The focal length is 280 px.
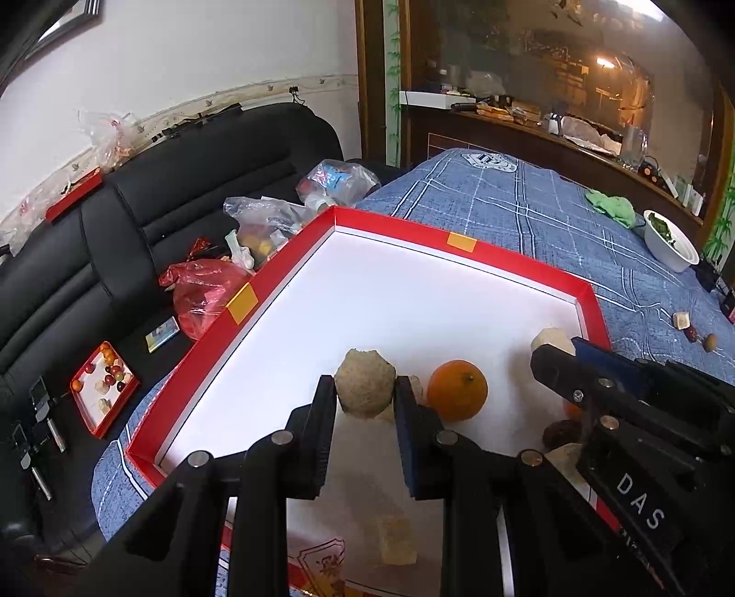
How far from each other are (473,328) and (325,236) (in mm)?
144

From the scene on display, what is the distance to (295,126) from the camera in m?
0.851

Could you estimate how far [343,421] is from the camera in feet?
0.449

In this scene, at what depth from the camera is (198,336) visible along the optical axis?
0.526 metres

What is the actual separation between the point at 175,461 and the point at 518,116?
104.8 cm

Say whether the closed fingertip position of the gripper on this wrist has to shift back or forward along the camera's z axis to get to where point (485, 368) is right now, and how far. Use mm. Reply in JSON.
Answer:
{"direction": "forward", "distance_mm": 28}

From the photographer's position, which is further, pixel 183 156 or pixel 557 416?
pixel 183 156

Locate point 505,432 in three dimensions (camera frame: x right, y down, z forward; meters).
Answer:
(0.076, 0.066, 0.130)

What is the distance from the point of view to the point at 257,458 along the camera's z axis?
65 mm

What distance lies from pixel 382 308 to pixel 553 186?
1.559 ft

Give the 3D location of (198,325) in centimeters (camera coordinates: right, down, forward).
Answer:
(-34.0, 3.0, 51.1)

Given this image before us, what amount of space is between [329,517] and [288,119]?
3.596 feet

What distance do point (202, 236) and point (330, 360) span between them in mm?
762

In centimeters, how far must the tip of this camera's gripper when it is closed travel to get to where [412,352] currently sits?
4.7

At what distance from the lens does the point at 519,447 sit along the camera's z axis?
0.405 ft

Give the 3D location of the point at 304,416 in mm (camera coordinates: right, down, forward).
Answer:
(-20, 35, 88)

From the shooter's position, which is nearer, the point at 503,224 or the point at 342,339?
the point at 342,339

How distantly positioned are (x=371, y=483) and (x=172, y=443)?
0.109 meters

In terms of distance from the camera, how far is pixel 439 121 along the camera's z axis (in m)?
0.793

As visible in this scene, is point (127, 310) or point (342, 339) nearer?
point (342, 339)

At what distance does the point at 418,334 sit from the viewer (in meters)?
0.177

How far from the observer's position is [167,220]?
0.652 meters

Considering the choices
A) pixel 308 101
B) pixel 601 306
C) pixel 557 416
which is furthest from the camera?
pixel 308 101

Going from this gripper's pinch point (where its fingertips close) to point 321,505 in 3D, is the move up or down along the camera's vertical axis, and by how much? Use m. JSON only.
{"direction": "down", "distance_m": 0.054}

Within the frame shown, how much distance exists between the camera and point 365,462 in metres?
0.122

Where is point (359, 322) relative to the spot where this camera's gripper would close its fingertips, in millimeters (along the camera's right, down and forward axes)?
(-3, -27, 51)

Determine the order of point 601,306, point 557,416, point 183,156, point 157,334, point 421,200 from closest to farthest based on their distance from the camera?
point 557,416 < point 601,306 < point 421,200 < point 157,334 < point 183,156
